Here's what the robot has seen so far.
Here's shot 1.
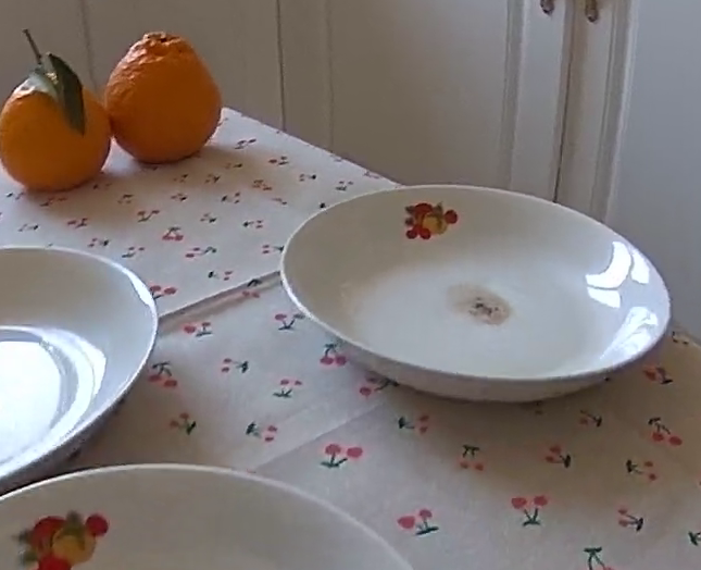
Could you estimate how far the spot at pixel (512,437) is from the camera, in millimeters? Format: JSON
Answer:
{"answer_mm": 318}
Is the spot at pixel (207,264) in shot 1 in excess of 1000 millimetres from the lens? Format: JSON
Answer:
{"answer": false}
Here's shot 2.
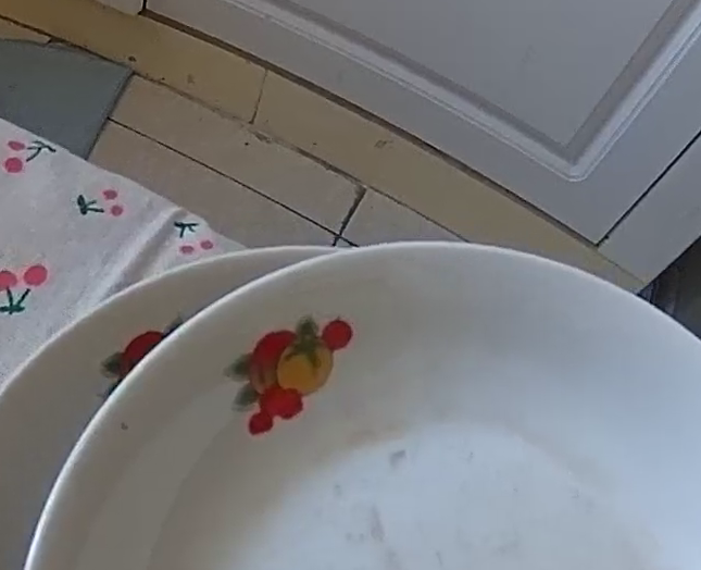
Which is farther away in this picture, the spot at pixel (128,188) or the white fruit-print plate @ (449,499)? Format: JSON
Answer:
{"answer": "spot at pixel (128,188)"}
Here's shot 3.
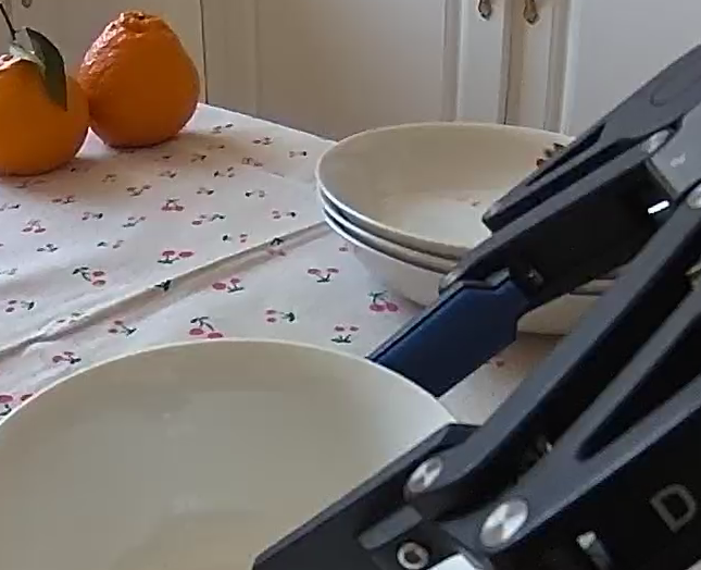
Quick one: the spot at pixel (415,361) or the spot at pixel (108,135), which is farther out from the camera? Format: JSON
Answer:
{"answer": "spot at pixel (108,135)"}
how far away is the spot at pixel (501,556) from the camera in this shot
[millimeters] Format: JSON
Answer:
{"answer_mm": 93}
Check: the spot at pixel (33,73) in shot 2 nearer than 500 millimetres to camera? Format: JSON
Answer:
{"answer": false}
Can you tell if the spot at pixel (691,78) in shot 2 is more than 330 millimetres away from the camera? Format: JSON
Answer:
{"answer": true}
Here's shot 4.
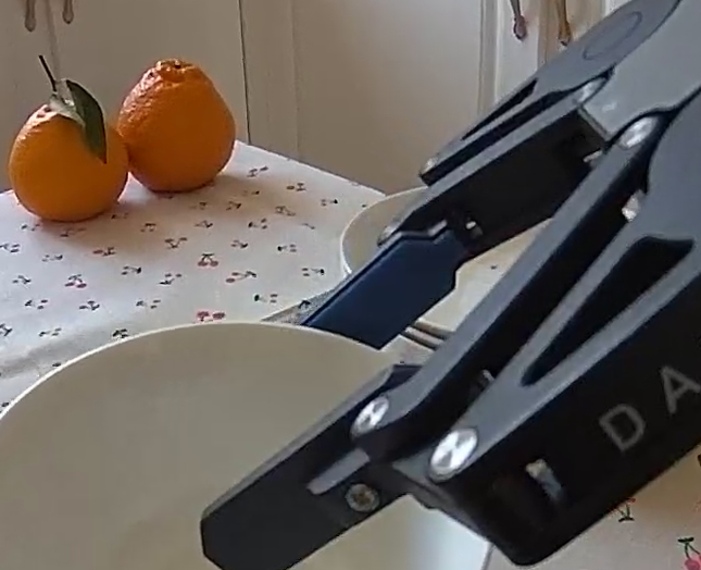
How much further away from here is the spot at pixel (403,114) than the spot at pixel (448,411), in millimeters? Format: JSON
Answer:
{"answer_mm": 1148}
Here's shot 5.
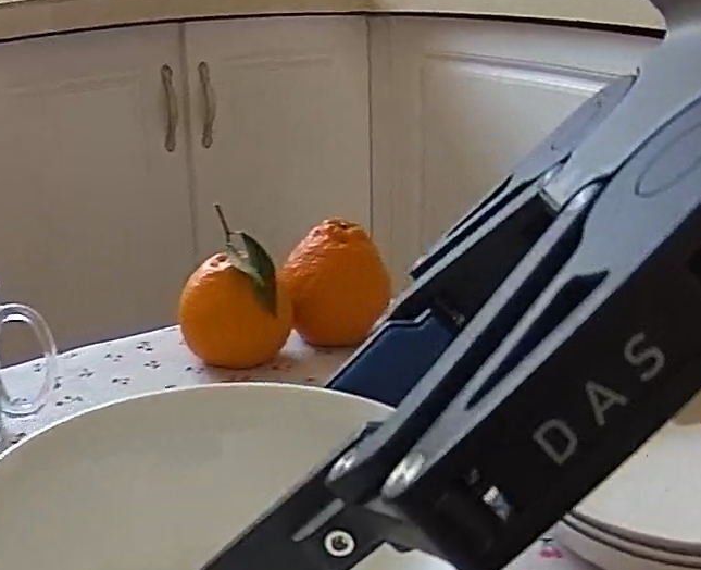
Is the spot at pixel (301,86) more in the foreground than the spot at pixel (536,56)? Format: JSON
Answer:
{"answer": false}
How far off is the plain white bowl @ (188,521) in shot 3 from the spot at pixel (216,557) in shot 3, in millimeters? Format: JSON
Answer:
{"answer_mm": 11}
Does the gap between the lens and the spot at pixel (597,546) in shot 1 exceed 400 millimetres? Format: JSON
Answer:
{"answer": false}
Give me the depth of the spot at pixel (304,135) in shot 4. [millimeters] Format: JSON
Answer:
{"answer_mm": 1448}
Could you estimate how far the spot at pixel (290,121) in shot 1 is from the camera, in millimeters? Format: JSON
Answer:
{"answer_mm": 1567}
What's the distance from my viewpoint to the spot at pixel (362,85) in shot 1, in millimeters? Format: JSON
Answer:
{"answer_mm": 1369}
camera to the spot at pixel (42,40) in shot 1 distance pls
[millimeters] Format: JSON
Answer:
{"answer_mm": 1188}
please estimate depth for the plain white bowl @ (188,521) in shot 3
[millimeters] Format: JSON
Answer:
{"answer_mm": 182}
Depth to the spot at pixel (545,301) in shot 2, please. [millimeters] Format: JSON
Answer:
{"answer_mm": 179}
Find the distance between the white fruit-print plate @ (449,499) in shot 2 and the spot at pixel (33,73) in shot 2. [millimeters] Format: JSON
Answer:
{"answer_mm": 923}
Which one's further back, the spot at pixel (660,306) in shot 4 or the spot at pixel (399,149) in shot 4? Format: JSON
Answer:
{"answer": "spot at pixel (399,149) in shot 4"}
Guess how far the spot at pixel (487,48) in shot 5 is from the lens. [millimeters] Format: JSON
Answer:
{"answer_mm": 1246}
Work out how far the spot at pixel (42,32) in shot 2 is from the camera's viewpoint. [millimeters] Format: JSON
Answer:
{"answer_mm": 970}
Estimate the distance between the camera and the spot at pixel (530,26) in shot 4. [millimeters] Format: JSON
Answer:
{"answer_mm": 1025}
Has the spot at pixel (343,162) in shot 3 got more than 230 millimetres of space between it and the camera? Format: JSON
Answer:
{"answer": true}
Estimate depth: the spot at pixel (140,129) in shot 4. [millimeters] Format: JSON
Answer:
{"answer_mm": 529}
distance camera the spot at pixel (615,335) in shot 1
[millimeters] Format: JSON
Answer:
{"answer_mm": 361}
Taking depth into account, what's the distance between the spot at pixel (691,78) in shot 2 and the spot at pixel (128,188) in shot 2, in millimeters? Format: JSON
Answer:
{"answer_mm": 635}
